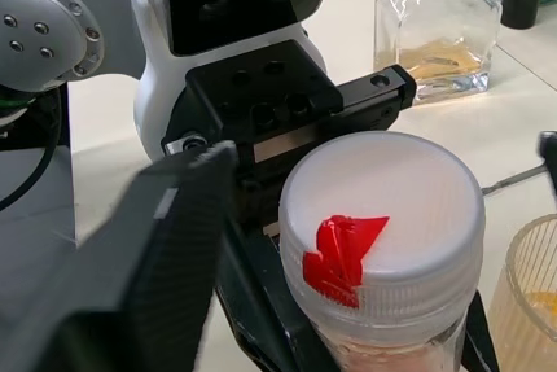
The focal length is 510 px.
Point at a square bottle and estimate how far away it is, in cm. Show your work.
Location: (437, 44)
Edge pixels: (375, 28), (498, 32)
Apparent span = sqrt((498 - 375)**2 + (32 - 28)**2) = 123 px
Real span ~ 10.2 cm
Distance = focal length * real span / apparent span = 510 * 10.2 / 123 = 42.3 cm
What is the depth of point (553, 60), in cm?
48.7
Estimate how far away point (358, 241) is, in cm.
8.5
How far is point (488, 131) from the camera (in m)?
0.407
